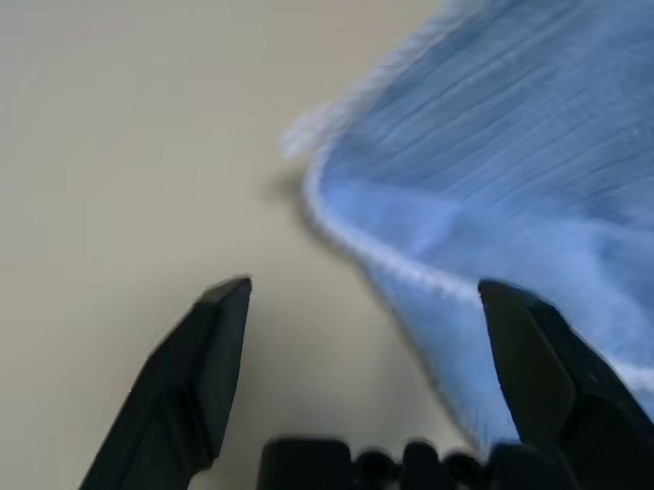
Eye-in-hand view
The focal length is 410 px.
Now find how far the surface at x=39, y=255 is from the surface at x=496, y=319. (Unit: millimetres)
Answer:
187 millimeters
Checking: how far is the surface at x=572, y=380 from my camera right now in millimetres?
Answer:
74 millimeters
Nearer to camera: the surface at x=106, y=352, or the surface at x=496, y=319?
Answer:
The surface at x=496, y=319
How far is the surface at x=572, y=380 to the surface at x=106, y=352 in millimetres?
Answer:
157 millimeters
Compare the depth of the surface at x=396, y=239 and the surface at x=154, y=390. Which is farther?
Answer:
The surface at x=396, y=239
